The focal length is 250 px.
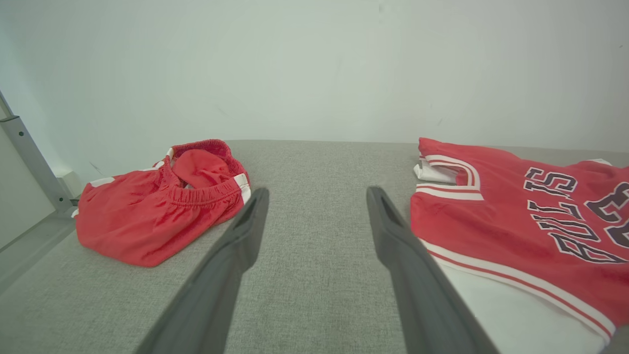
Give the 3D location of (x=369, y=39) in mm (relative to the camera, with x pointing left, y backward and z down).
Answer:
(-123, -555, -309)

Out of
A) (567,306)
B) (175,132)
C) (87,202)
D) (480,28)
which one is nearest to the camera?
(567,306)

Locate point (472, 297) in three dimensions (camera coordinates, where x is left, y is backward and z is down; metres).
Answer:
(-0.133, -0.195, 0.101)

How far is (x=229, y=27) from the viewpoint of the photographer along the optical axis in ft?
1.858

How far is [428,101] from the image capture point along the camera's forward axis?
1.982 ft

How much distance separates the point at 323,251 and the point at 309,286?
3.8 centimetres

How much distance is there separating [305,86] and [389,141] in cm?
26.0

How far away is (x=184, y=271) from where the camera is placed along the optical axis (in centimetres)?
22.6

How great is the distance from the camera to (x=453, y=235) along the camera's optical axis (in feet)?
0.784

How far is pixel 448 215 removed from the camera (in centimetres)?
25.8

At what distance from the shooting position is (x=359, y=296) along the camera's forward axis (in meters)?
0.202

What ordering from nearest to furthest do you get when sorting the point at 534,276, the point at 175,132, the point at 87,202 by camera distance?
the point at 534,276
the point at 87,202
the point at 175,132

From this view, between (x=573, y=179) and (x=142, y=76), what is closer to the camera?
(x=573, y=179)

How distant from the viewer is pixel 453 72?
57.1 cm

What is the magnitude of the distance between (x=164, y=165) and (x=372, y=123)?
19.22 inches

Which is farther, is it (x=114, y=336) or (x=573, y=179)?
(x=573, y=179)

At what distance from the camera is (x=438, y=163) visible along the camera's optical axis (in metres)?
0.334

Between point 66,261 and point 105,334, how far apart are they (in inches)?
4.78

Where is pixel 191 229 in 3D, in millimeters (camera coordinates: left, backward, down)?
(130, -252, 56)

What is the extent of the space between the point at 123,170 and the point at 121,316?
0.741m

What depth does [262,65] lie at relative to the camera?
59.7cm

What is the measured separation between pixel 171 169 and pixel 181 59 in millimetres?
423
